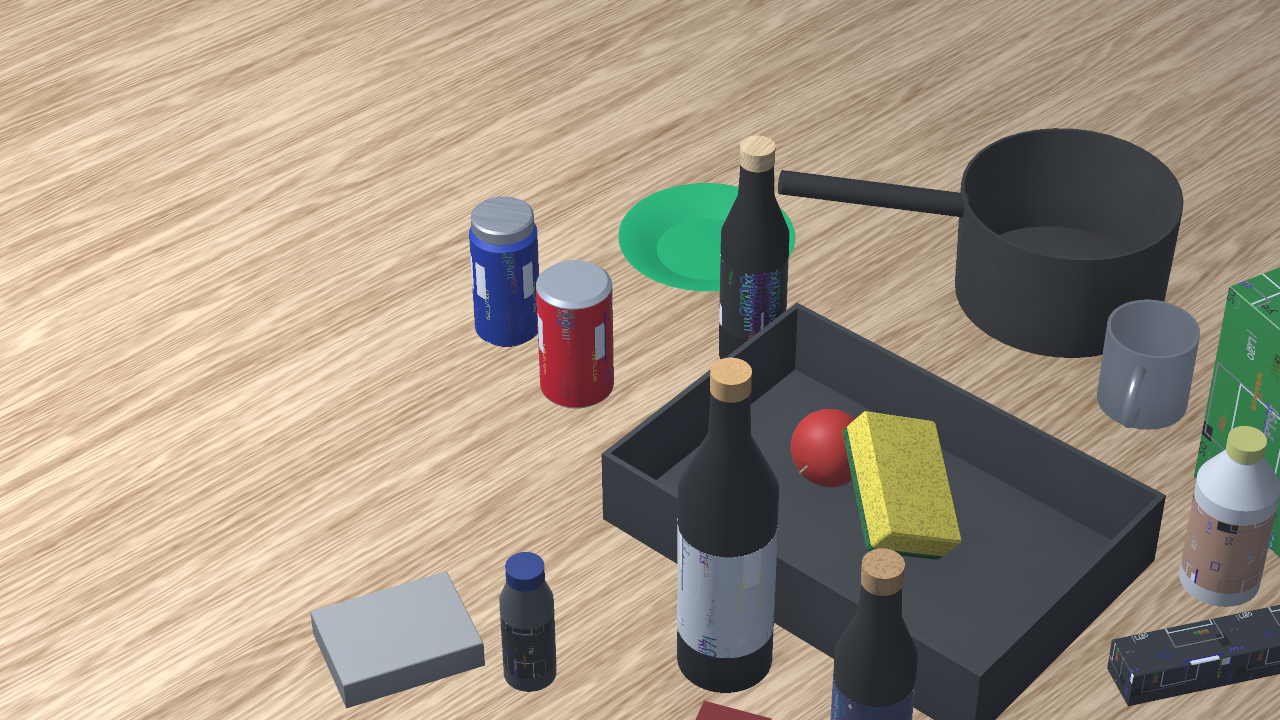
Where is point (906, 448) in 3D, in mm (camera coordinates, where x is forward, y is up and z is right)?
(2089, -73, 220)

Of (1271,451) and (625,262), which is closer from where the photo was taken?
(1271,451)

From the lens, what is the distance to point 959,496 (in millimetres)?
2149

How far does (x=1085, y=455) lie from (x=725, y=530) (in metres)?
0.373

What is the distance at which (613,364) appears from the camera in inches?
88.39

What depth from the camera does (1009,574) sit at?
207.8 cm

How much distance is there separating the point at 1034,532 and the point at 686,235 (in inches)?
19.58

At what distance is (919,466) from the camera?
2086mm

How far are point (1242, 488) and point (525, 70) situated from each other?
980 millimetres

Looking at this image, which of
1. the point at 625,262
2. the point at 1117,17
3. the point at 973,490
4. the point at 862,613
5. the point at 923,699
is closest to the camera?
the point at 862,613

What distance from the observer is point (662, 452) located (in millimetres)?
2154

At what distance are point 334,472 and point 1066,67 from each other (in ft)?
3.084

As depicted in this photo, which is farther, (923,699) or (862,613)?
(923,699)

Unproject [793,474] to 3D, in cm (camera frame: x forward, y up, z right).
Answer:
(217.1, -9.8, 13.2)

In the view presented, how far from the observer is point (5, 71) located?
8.707 ft

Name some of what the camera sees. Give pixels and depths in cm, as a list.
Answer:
- jar [504,271]: 224.3 cm
- bottle [727,545]: 188.0 cm

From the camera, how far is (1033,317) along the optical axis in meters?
2.269

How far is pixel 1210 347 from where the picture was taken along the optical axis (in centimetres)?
230.1
